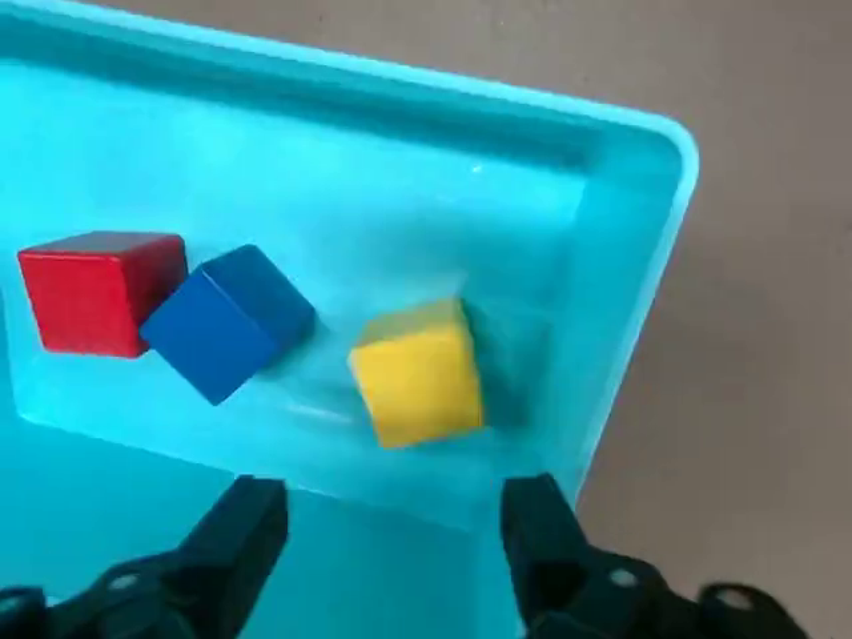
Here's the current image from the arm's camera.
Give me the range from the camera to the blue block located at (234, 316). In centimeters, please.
22.2 centimeters
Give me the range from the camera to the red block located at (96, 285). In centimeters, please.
22.0 centimeters
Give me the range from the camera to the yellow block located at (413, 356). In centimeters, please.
20.9 centimeters
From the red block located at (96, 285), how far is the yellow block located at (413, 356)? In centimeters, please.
14.1 centimeters
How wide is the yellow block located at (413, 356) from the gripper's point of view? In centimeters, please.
4.9 centimeters
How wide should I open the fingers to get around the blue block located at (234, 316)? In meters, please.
0.067 meters
